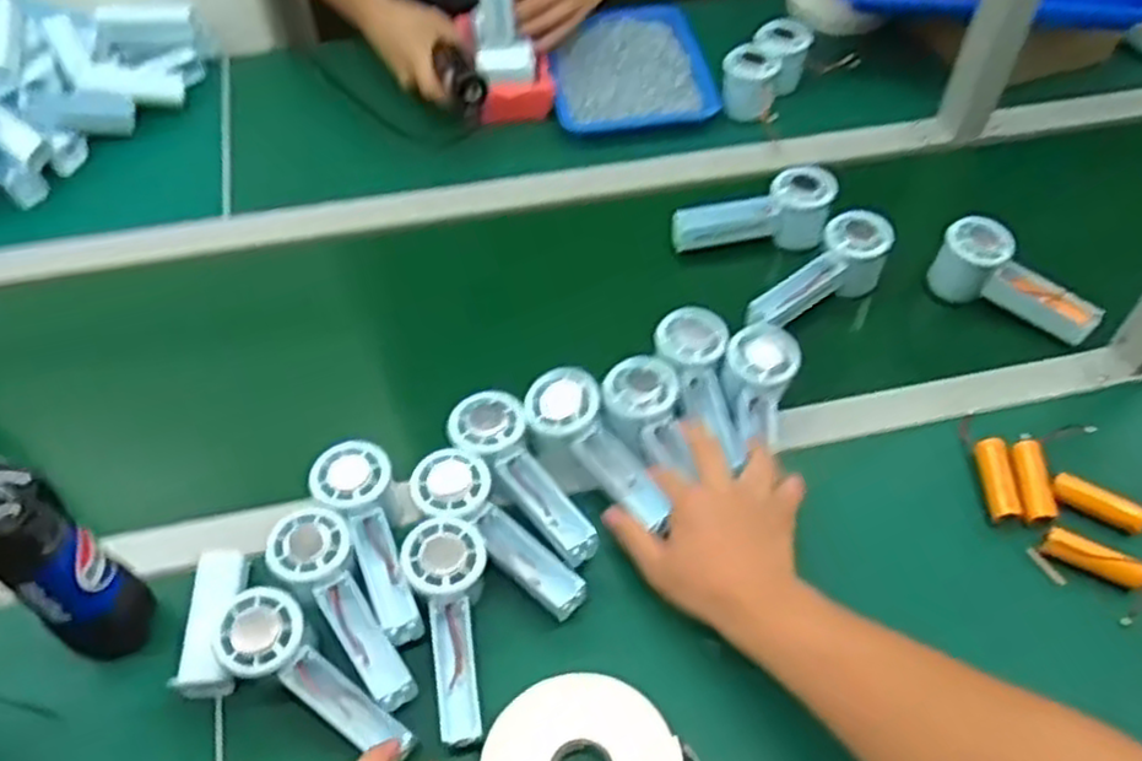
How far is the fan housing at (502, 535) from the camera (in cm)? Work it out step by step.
Opposite edges: (418, 464), (586, 596)
Physical size ≈ 15.7 cm
Size in pixels = √((586 - 418)² + (596 - 464)²) = 214 px
Focal length ≈ 890 px
Distance = focal length × physical size / size in pixels = 890 × 15.7 / 214 = 65.3 cm
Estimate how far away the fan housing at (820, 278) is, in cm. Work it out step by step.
Opposite edges: (885, 217), (778, 326)
Physical size ≈ 13.8 cm
Size in pixels = √((885 - 778)² + (326 - 217)²) = 153 px
Distance = focal length × physical size / size in pixels = 890 × 13.8 / 153 = 80.3 cm
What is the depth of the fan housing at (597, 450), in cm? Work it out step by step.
Opposite edges: (556, 367), (659, 535)
Physical size ≈ 15.2 cm
Size in pixels = √((659 - 556)² + (535 - 367)²) = 197 px
Distance = focal length × physical size / size in pixels = 890 × 15.2 / 197 = 68.7 cm
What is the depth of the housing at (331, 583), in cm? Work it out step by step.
Opposite edges: (276, 523), (417, 695)
Physical size ≈ 15.5 cm
Size in pixels = √((417 - 276)² + (695 - 523)²) = 222 px
Distance = focal length × physical size / size in pixels = 890 × 15.5 / 222 = 62.1 cm
